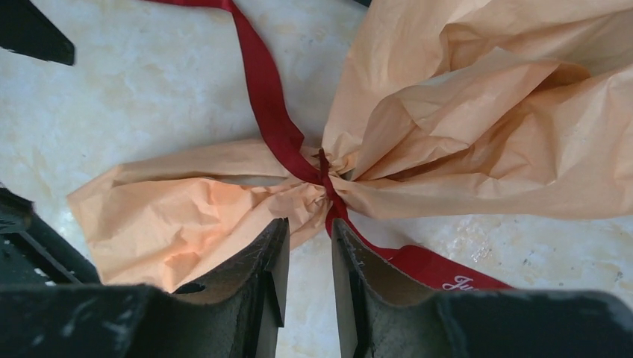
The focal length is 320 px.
- I'd like to know which is nearer the camera: the point at (276, 89) or the point at (51, 150). Answer in a sentence.
- Looking at the point at (276, 89) and the point at (51, 150), the camera sits closer to the point at (276, 89).
- depth check: the point at (305, 107) vs the point at (396, 116), which is farther
Answer in a sentence.
- Ranking the point at (305, 107) and the point at (396, 116) by depth, the farther comes out as the point at (305, 107).
- Length of the straight line joining the point at (149, 29) and the point at (276, 89)? Answer in inches. Answer in a sentence.
- As the crow flies, the point at (149, 29) to the point at (276, 89) is 5.0 inches.
